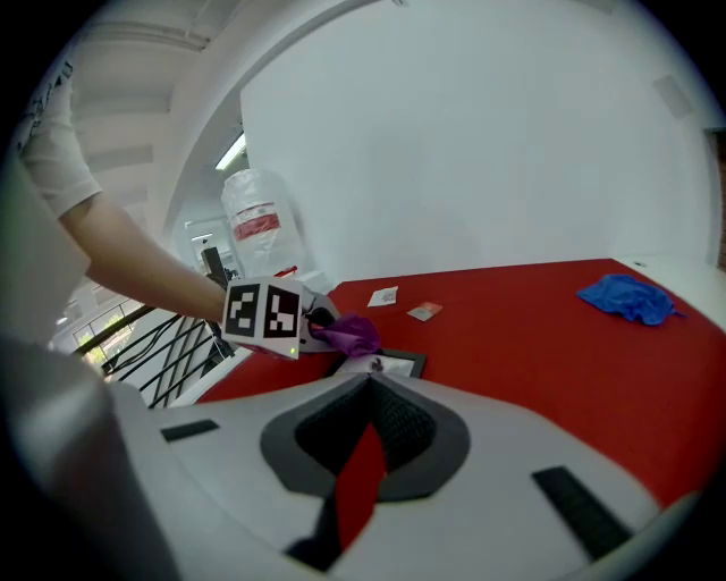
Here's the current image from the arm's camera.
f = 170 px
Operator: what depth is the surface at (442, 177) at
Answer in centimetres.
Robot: around 49.4 cm
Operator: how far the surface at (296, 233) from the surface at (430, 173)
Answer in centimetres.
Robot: around 57.0 cm
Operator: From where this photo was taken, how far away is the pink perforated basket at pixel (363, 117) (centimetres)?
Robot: can't see any pink perforated basket
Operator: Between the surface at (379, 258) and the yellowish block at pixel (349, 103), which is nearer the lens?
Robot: no yellowish block visible
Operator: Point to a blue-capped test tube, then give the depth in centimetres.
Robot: no blue-capped test tube in view
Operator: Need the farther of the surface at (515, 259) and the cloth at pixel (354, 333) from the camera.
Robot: the surface at (515, 259)
